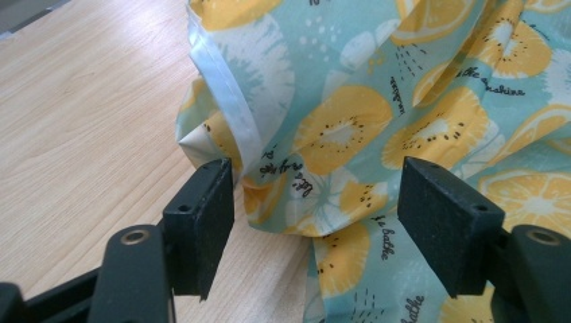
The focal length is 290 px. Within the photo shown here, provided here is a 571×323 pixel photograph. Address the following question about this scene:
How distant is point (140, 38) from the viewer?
30.7 centimetres

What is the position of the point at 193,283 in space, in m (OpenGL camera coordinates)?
(-0.023, -0.030, -0.072)

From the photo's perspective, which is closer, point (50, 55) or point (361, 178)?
point (361, 178)

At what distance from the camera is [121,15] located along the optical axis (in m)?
0.346

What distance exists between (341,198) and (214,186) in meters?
0.076

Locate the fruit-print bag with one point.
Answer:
[376,101]

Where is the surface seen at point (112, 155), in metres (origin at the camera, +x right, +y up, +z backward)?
(-0.130, 0.005, -0.218)

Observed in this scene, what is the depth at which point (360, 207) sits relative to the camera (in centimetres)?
14.0

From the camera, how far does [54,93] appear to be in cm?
27.7

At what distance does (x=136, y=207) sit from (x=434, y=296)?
0.175 meters

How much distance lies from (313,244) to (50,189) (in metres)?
0.194

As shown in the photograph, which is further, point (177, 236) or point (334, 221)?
point (334, 221)

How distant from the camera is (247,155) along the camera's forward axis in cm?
9.2

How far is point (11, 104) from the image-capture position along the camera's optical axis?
0.913 feet

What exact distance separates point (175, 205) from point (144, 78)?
9.23 inches

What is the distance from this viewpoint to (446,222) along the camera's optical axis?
0.075m

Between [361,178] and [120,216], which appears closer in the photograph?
[361,178]

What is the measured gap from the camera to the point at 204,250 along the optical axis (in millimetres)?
75
